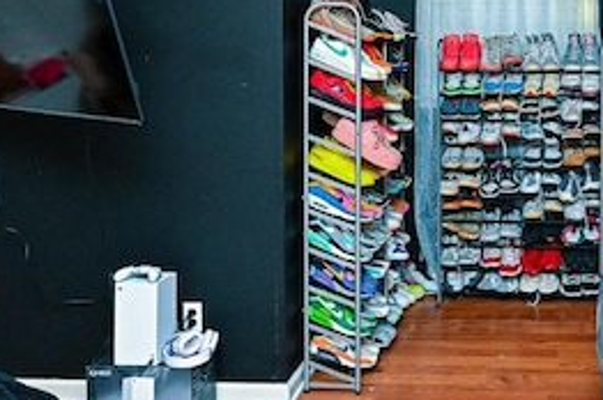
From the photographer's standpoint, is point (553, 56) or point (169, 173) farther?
point (553, 56)

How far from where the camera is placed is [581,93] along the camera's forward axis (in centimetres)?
789

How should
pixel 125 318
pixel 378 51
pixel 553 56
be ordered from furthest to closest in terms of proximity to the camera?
pixel 553 56, pixel 378 51, pixel 125 318

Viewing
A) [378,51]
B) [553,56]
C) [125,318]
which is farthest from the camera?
[553,56]

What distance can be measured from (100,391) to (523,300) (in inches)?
137

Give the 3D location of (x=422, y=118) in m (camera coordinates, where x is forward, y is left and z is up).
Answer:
(8.29, -0.67, 0.46)

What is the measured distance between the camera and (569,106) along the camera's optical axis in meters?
7.84

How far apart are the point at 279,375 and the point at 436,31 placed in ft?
10.9

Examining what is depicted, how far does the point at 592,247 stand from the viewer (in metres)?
8.03

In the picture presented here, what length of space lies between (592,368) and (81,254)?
217cm

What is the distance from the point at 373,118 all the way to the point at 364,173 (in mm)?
689

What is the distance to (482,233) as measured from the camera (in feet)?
26.4

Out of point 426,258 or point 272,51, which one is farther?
point 426,258

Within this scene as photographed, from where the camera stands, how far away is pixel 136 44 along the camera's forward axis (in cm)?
546

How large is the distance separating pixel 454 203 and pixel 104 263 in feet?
9.71

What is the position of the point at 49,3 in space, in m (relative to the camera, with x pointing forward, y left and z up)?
(4.40, 0.75, 0.58)

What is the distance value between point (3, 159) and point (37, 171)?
0.14 meters

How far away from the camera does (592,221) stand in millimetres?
7941

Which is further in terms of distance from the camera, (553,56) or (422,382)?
(553,56)

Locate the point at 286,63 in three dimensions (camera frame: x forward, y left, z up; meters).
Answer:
(5.48, 0.06, 0.51)

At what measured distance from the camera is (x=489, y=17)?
825 cm

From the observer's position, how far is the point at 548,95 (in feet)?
25.9

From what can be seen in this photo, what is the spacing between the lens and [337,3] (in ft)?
18.5
